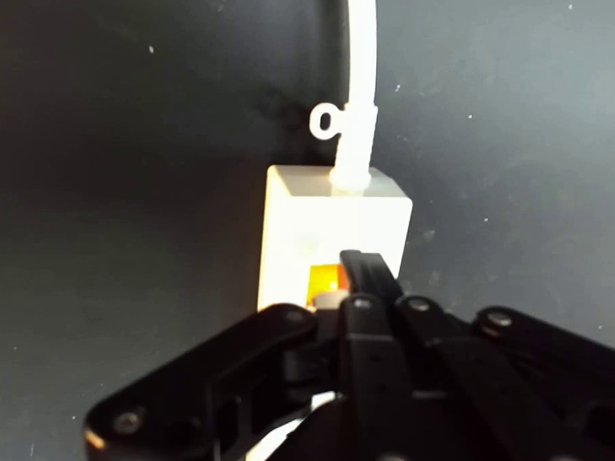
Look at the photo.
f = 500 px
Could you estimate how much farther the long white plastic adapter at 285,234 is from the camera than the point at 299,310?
approx. 6.4 centimetres
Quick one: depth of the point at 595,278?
approx. 27.9 centimetres
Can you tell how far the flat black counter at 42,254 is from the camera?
approx. 20.3 centimetres
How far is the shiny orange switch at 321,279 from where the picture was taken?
approx. 19.6 centimetres
